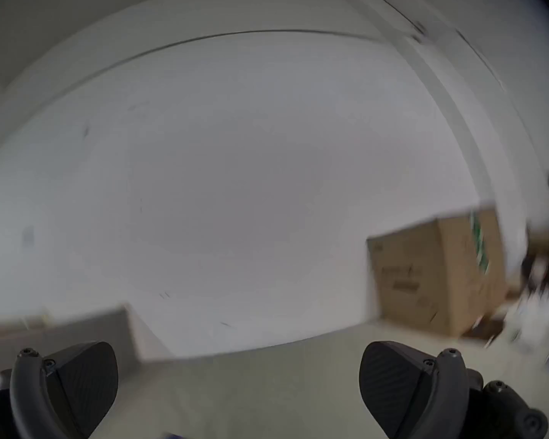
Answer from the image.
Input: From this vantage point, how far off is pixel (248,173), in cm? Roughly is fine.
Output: 131 centimeters
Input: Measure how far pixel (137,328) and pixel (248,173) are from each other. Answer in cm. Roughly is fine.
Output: 118 centimeters
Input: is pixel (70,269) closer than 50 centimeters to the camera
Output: No
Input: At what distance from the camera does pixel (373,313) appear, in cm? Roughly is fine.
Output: 118 centimeters
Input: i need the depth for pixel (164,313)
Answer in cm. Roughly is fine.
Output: 106 centimeters
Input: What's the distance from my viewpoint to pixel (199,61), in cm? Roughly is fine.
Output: 154 centimeters
